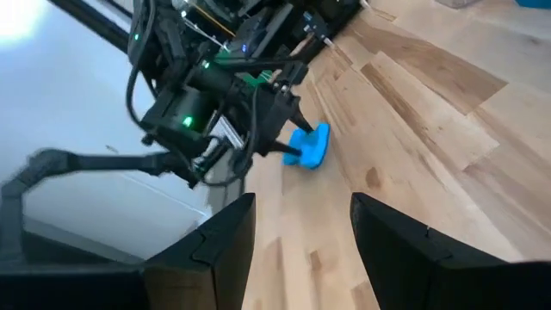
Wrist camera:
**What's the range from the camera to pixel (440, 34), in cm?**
Roughly 36.0 cm.

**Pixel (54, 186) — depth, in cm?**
Roughly 275.3 cm.

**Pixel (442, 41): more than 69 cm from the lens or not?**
No.

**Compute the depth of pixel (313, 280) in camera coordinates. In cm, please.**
Roughly 30.2 cm.

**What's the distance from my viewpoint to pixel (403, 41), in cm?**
Roughly 41.7 cm.

